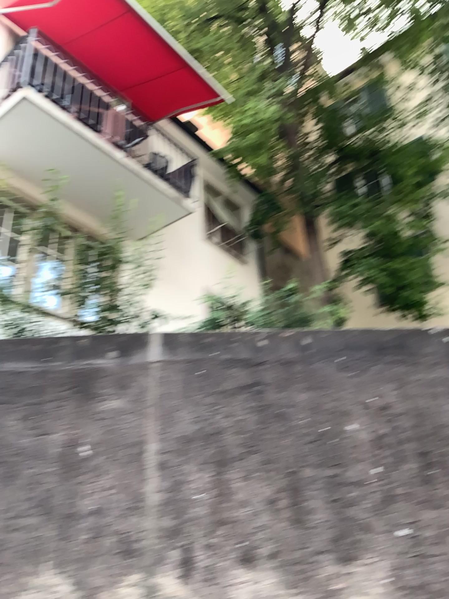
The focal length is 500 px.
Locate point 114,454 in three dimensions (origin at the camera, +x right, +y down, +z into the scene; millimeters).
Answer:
(-457, 642, 2070)

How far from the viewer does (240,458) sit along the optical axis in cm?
210

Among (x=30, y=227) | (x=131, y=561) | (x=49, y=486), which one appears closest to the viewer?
(x=131, y=561)

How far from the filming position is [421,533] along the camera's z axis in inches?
79.2

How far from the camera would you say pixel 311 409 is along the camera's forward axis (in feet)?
7.33

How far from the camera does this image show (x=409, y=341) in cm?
242

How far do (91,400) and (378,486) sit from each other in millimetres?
1268

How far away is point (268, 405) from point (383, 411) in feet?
1.70

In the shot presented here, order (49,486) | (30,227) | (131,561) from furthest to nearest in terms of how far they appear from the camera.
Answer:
1. (30,227)
2. (49,486)
3. (131,561)

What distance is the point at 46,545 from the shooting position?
6.20 ft

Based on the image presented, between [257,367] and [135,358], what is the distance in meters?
0.56

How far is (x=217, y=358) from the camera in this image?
7.56ft

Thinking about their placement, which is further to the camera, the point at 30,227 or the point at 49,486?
the point at 30,227

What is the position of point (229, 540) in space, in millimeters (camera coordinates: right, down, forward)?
(14, 934, 1936)

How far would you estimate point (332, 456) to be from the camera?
214 cm

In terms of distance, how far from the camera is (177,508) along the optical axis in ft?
6.50

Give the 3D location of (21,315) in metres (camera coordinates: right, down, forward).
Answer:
(-1.78, 0.16, 4.39)

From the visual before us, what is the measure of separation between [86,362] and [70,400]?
0.18 meters

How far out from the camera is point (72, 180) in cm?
491

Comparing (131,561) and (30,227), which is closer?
(131,561)

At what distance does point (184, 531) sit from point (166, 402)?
52 cm

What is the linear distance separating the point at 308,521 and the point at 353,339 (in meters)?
0.85
